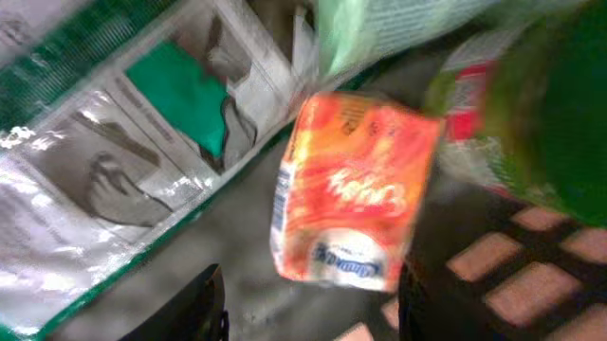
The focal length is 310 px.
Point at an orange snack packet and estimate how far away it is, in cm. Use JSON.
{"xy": [355, 166], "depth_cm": 11.6}
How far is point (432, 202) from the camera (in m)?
0.149
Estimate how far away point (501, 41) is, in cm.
9.8
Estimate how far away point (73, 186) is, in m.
0.113
